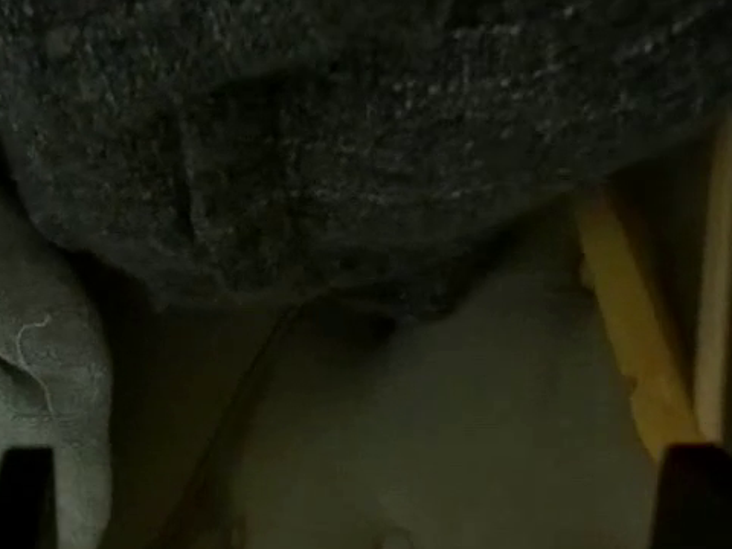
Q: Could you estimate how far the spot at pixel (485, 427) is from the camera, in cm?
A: Maybe 47.9cm.
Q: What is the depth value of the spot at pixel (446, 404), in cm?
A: It's roughly 49.8cm from the lens.
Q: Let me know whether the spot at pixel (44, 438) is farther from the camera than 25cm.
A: yes
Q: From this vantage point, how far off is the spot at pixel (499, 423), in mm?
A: I'd say 474mm.
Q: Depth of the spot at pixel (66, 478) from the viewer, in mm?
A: That's 485mm.
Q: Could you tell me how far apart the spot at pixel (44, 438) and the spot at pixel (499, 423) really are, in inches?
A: I get 7.6in.
